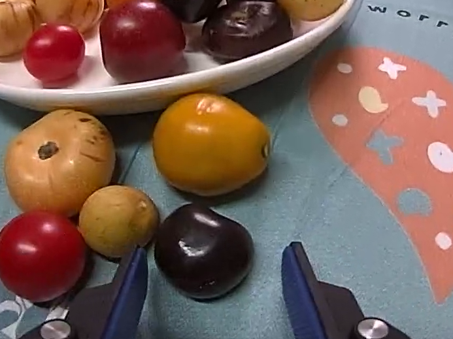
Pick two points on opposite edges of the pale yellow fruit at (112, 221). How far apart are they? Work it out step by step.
Actual size ≈ 2.7 cm
Edge pixels: (84, 237), (151, 201)
Size in pixels = √((151 − 84)² + (237 − 201)²) = 76 px
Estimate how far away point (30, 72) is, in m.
0.185
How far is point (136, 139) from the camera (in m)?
0.174
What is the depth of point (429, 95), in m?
0.187
